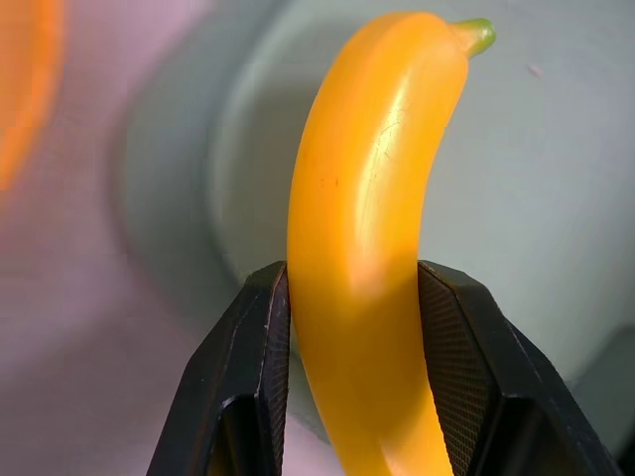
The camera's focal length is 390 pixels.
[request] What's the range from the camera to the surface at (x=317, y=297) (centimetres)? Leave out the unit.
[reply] 8.8
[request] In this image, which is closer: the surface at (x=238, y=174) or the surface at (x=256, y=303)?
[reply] surface at (x=256, y=303)
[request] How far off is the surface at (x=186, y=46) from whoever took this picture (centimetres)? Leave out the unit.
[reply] 13.9
